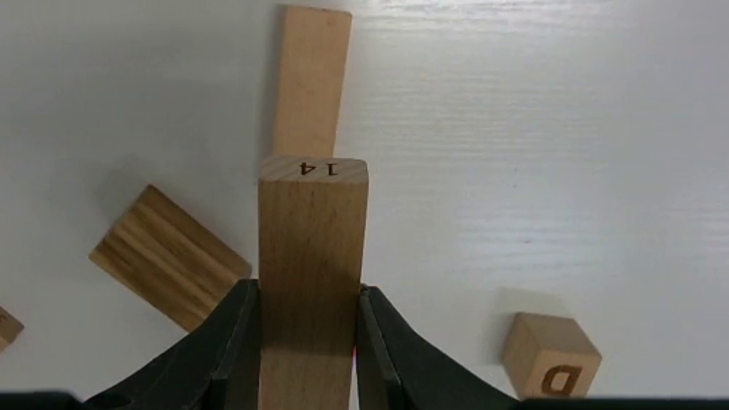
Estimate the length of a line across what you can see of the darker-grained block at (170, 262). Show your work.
Physical span ≈ 3.9 cm
Opposite edges: (142, 298), (201, 225)
Span in pixels = √((201 − 142)² + (298 − 225)²) = 94 px
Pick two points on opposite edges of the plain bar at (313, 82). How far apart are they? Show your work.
Physical span ≈ 2.4 cm
Opposite edges: (277, 79), (342, 86)
Span in pixels = √((342 − 277)² + (86 − 79)²) = 65 px
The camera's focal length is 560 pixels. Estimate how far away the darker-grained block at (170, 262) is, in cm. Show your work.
Distance = focal length × physical span ÷ span in pixels = 560 × 3.9 ÷ 94 = 23.2 cm
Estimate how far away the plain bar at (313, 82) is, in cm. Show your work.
Distance = focal length × physical span ÷ span in pixels = 560 × 2.4 ÷ 65 = 20.7 cm
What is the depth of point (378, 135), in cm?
23.1
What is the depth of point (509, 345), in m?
0.270
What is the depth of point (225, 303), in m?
0.118
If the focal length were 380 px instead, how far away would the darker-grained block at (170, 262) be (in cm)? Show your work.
Distance = focal length × physical span ÷ span in pixels = 380 × 3.9 ÷ 94 = 15.8 cm
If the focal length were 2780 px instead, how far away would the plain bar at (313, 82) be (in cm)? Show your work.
Distance = focal length × physical span ÷ span in pixels = 2780 × 2.4 ÷ 65 = 102.6 cm
